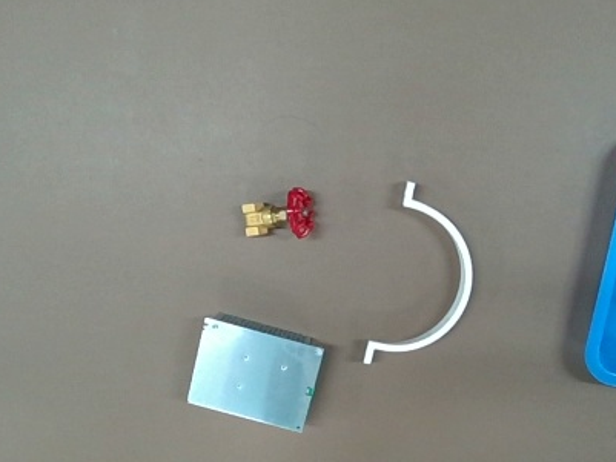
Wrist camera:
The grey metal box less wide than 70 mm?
no
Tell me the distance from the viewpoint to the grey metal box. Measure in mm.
637 mm
